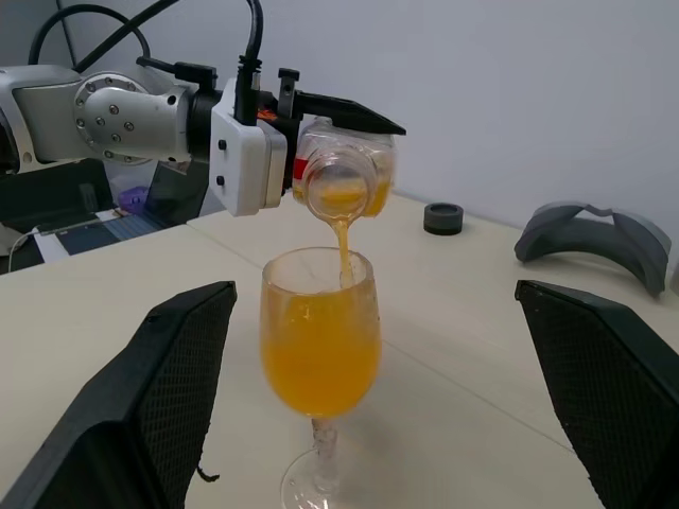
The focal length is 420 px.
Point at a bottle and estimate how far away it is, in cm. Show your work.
Pixel: (343, 174)
Opposite edges: (295, 163), (390, 186)
Size in pixels = sqrt((390 - 295)**2 + (186 - 163)**2) = 98 px
Physical size ~ 5.6 cm
Depth = focal length * physical size / size in pixels = 420 * 5.6 / 98 = 24.0 cm
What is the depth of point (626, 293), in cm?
48.8
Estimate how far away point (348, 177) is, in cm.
22.4
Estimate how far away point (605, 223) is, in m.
0.495
